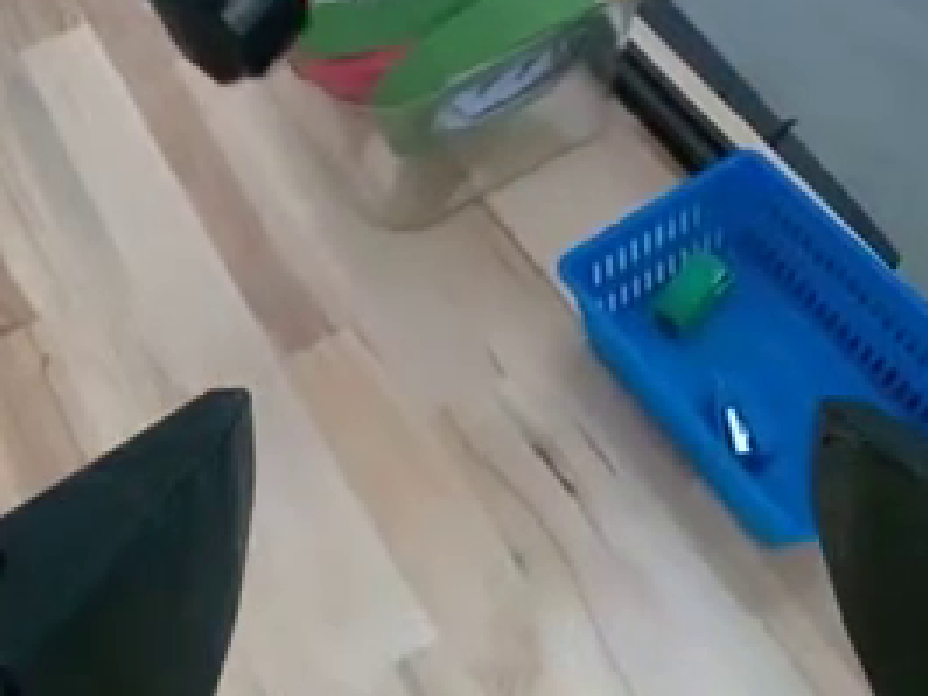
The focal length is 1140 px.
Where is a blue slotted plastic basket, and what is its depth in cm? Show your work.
Pixel: (821, 330)
Opposite edges: (667, 428), (871, 252)
Size in the image = √((871 − 667)² + (428 − 252)²) = 269 px
True size ≈ 11.7 cm
Depth = focal length × true size / size in the image = 1140 × 11.7 / 269 = 49.6 cm
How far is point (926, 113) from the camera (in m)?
1.714
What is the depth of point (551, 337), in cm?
53.3
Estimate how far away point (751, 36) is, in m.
1.828
